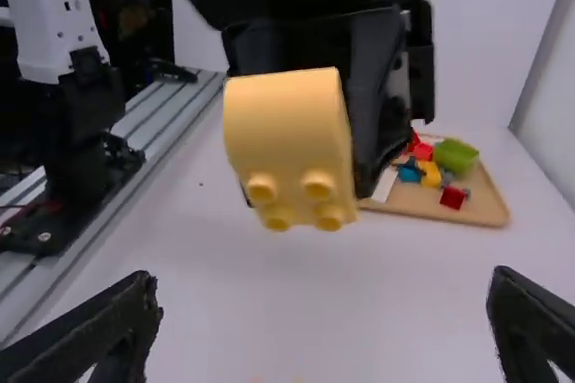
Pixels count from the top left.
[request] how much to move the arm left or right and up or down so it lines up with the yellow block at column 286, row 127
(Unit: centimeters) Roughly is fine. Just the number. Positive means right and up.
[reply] (-1, +3)
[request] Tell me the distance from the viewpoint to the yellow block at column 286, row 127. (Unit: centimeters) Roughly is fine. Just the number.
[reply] 10
